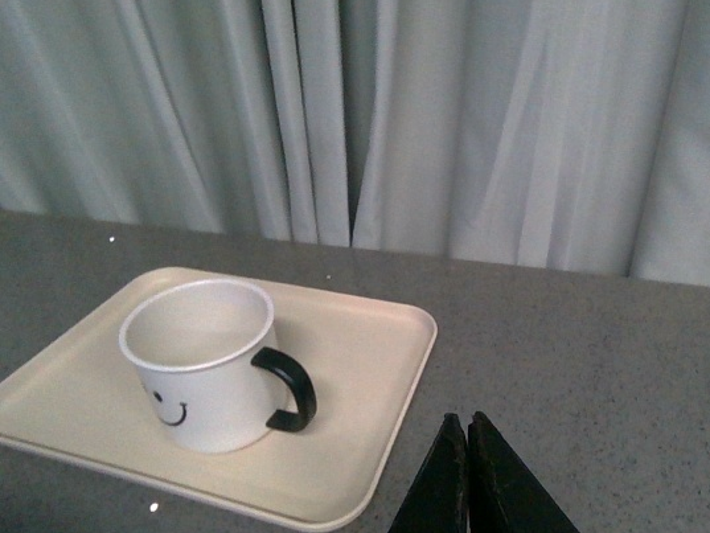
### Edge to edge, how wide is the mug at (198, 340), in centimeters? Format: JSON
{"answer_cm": 8.3}

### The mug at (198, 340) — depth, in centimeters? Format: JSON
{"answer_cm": 37.6}

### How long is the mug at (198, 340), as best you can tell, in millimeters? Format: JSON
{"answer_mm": 119}

